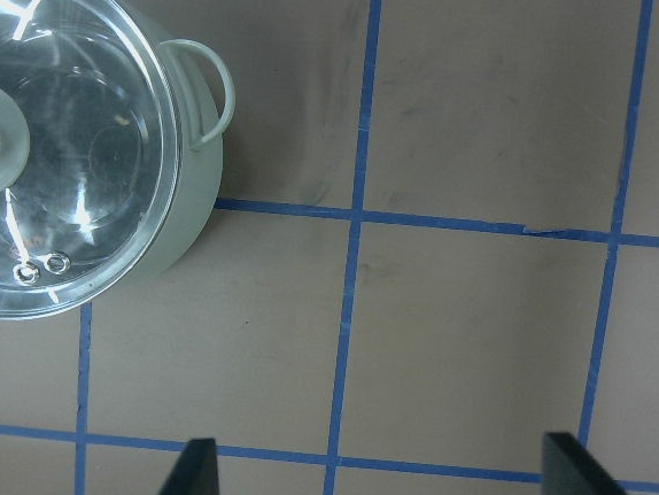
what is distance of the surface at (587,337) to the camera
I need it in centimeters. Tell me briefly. Roughly 48.9 cm.
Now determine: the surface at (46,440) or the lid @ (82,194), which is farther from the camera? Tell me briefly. The surface at (46,440), by depth.
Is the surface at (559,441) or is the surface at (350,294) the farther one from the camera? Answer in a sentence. That's the surface at (350,294).
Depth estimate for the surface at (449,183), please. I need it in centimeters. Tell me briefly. Close to 47.6 cm.
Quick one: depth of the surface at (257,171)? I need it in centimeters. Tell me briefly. Roughly 48.0 cm from the viewpoint.
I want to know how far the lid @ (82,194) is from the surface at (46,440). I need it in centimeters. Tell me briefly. Roughly 26.8 cm.
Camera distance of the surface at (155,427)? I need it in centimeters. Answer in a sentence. The depth is 51.4 cm.
